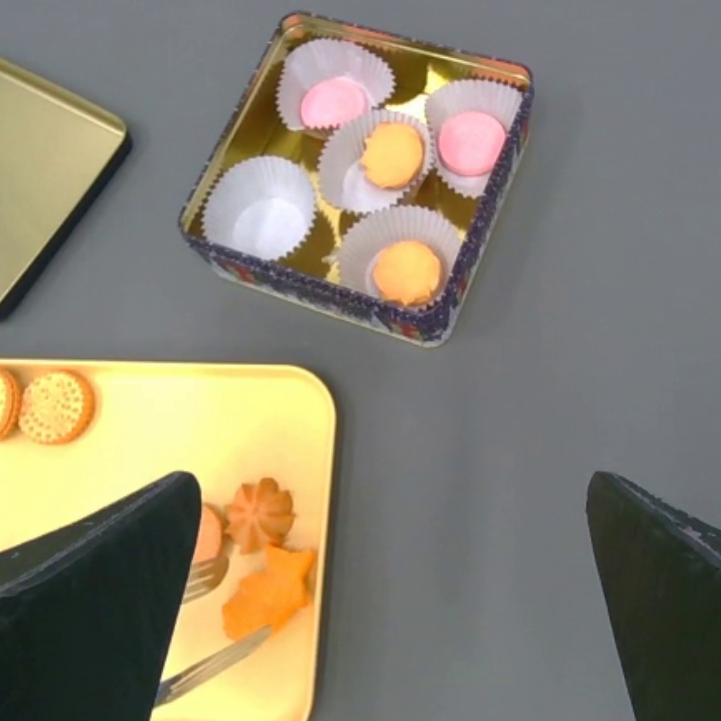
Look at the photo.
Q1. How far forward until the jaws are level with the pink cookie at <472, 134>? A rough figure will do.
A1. Around 12 inches to go.

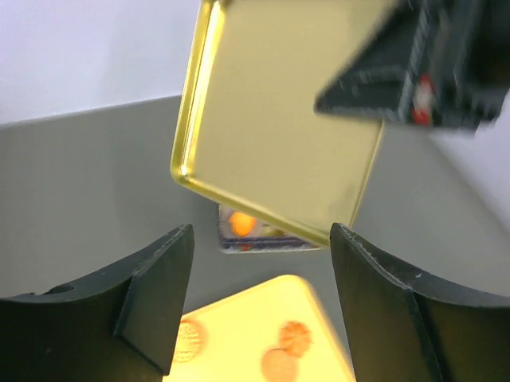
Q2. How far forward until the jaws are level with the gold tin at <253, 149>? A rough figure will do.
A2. Around 4 inches to go.

